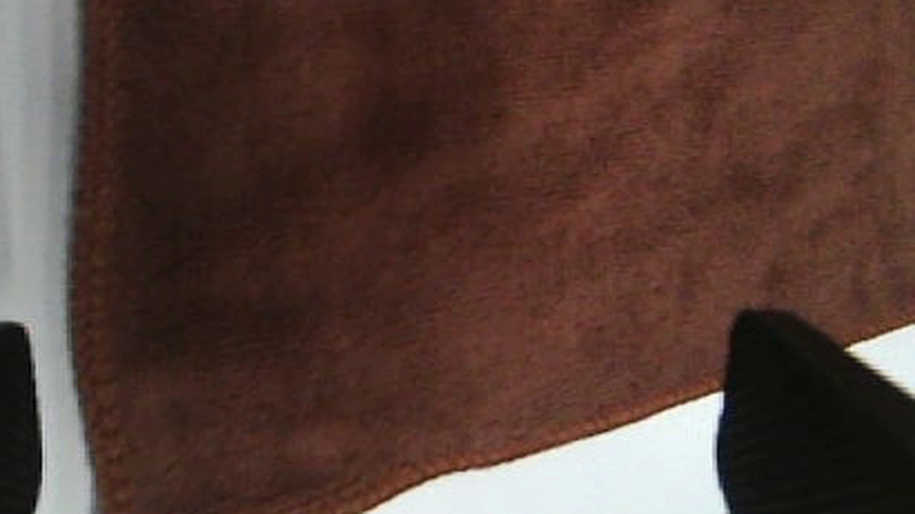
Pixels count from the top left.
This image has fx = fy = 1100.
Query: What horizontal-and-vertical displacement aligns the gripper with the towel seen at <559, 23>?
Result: Right by 3.1 centimeters; up by 2.2 centimeters
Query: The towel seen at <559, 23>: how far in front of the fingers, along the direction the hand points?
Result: 7.1 centimeters
